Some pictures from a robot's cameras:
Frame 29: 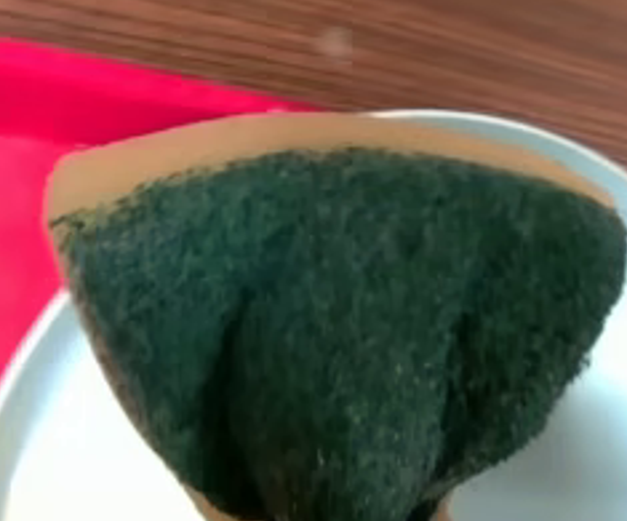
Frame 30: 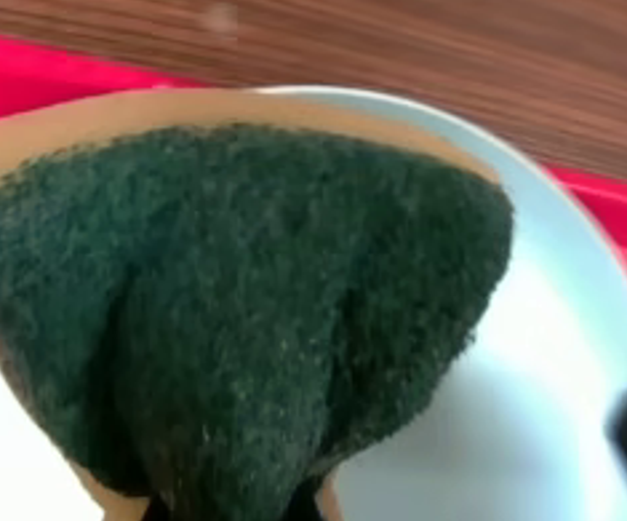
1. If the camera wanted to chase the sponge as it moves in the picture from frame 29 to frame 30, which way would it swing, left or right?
left
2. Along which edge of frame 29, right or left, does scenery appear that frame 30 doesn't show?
left
